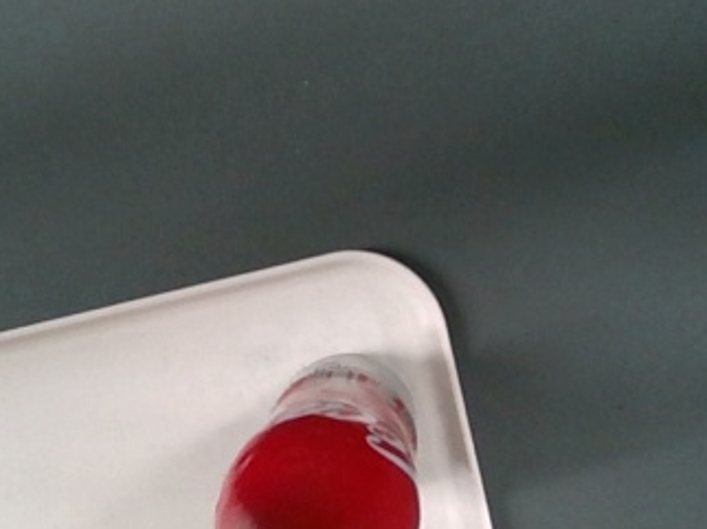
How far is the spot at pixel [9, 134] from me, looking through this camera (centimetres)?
31.9 cm or so.

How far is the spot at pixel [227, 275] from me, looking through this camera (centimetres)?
31.7 cm or so.

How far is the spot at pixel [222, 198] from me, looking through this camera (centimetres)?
31.7 cm or so.

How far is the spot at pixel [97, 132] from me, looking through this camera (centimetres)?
31.8 cm or so.

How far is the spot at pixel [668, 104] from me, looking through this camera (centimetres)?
31.0 cm or so.

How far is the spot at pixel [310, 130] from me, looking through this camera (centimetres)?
31.5 cm or so.

